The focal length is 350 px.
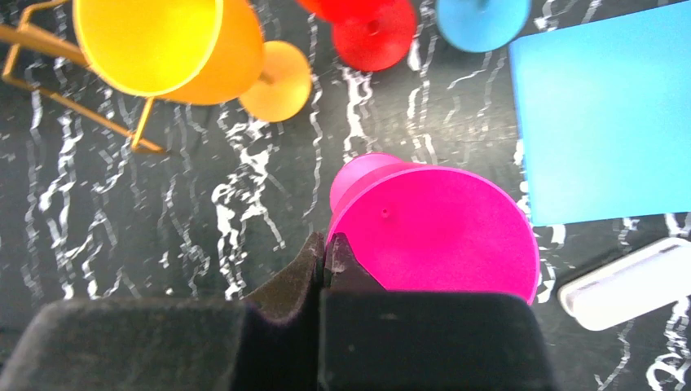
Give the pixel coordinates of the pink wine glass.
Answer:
[433, 228]

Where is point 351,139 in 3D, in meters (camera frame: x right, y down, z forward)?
(0.005, -0.055, 0.328)

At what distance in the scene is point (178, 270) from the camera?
14.65 inches

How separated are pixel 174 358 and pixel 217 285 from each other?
0.364m

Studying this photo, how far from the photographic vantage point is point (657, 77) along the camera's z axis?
0.903ft

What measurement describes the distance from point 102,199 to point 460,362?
0.446m

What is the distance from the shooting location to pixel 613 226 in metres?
0.296

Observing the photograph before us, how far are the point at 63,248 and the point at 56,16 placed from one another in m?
0.251

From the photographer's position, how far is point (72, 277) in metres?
0.397

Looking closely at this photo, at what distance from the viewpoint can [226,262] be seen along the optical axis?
1.186 ft

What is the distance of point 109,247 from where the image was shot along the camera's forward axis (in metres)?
0.385

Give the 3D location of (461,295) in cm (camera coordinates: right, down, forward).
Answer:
(1.1, 0.9, 3.4)

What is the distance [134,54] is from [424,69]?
223mm

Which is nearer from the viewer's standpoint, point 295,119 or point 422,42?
point 422,42

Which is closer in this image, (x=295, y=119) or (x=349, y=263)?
(x=349, y=263)

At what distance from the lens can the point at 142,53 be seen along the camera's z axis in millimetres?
209

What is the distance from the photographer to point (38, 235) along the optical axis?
1.312 feet
